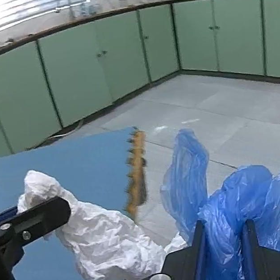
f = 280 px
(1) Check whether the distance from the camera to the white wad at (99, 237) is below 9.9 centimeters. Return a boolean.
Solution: False
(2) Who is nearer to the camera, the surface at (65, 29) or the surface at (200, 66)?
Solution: The surface at (65, 29).
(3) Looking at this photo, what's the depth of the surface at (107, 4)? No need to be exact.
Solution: 257 centimeters.
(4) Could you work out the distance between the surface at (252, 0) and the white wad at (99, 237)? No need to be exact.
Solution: 219 centimeters.
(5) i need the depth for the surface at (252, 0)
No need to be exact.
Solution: 182 centimeters.
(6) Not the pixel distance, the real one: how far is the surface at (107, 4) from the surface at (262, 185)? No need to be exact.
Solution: 285 centimeters.
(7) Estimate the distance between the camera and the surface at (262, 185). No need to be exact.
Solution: 12 centimeters.
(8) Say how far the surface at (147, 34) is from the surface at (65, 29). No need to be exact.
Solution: 80 centimeters.
